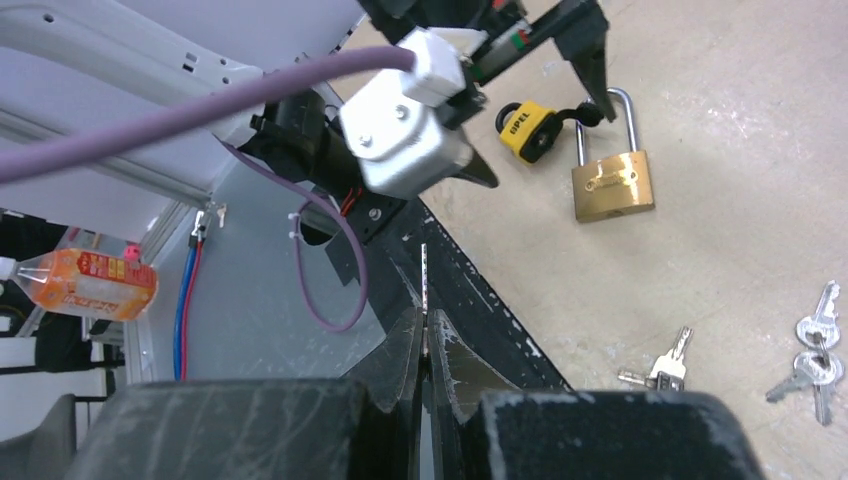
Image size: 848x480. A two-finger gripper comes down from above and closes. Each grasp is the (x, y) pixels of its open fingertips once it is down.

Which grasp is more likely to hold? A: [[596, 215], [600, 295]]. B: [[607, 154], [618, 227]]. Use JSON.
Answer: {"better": "B", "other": "finger_hits_object"}

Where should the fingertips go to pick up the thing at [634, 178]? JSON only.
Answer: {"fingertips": [[608, 153], [617, 229]]}

